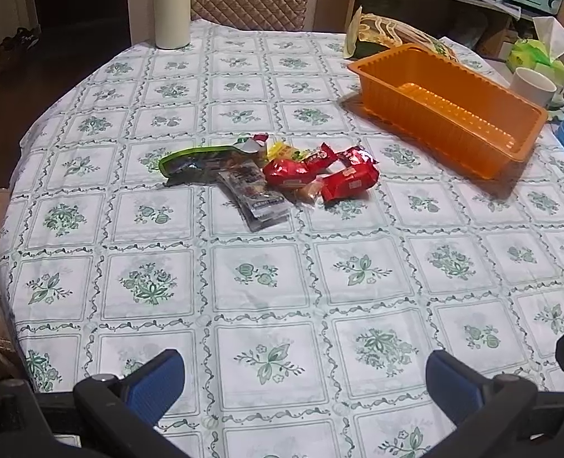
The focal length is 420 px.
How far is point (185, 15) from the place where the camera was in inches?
26.56

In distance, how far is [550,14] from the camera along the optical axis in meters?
1.22

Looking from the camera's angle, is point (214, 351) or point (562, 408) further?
point (214, 351)

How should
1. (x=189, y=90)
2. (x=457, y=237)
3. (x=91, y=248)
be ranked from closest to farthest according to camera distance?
(x=91, y=248) → (x=457, y=237) → (x=189, y=90)

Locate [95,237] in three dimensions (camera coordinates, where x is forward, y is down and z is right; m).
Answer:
(0.396, 0.006, -0.191)

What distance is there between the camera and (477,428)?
0.220 feet

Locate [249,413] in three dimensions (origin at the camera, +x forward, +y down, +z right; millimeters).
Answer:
(292, 139, -26)

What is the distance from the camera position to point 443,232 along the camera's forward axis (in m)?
0.44

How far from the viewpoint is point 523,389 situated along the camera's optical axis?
7.8cm

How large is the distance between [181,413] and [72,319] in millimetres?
132

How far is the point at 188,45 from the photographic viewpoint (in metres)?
0.71

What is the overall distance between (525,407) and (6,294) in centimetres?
42.9

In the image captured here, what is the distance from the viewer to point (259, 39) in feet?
2.45

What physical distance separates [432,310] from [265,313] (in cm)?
15.4

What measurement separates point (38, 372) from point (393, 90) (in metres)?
0.52

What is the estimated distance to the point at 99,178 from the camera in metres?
0.45

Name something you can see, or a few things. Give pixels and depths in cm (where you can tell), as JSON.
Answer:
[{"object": "flat green packet", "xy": [200, 162], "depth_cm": 43.9}, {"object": "orange tray", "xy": [451, 111]}]
